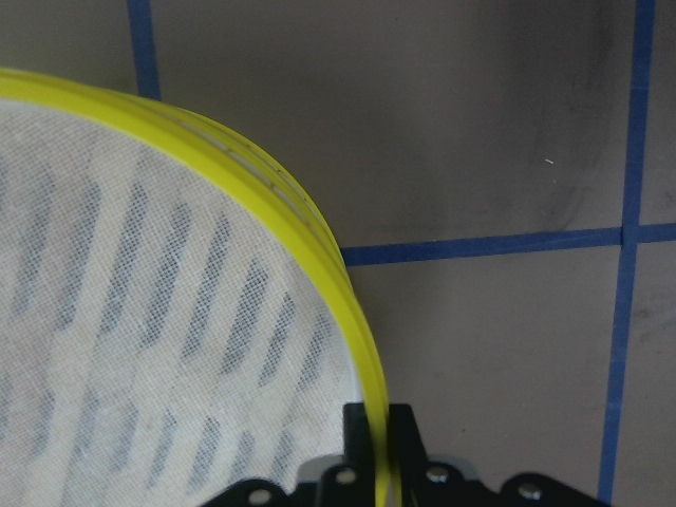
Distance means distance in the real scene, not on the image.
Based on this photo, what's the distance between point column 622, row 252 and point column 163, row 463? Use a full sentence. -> The distance from point column 622, row 252 to point column 163, row 463 is 24.9 centimetres.
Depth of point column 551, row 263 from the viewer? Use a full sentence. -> Measured from the camera, point column 551, row 263 is 26.5 centimetres away.
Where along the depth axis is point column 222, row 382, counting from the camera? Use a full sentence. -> The estimated depth of point column 222, row 382 from the camera is 17.1 centimetres.
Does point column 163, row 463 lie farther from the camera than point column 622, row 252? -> No.
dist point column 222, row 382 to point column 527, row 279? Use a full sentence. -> distance from point column 222, row 382 to point column 527, row 279 is roughly 17.4 centimetres
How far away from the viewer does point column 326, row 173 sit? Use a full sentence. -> Measured from the camera, point column 326, row 173 is 24.2 centimetres away.
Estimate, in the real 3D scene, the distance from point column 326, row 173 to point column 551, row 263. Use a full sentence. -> distance from point column 326, row 173 to point column 551, row 263 is roughly 13.2 centimetres
